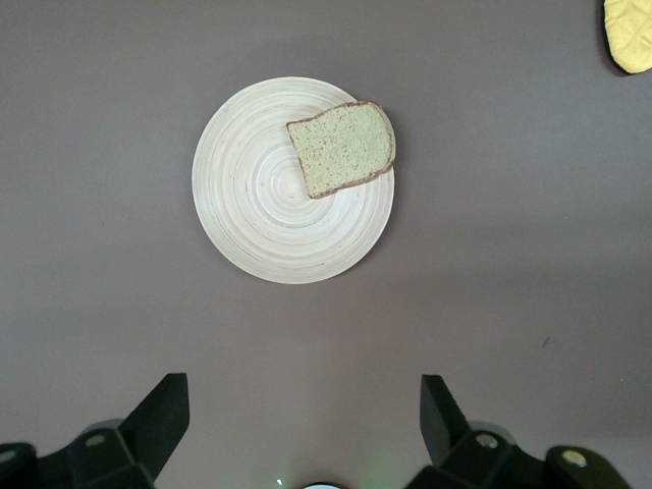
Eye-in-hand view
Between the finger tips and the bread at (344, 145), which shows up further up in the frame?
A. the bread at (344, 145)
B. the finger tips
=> A
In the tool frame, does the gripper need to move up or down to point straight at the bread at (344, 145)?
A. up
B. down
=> A
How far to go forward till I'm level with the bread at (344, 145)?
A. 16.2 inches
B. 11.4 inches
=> A
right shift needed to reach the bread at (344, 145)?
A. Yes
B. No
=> A
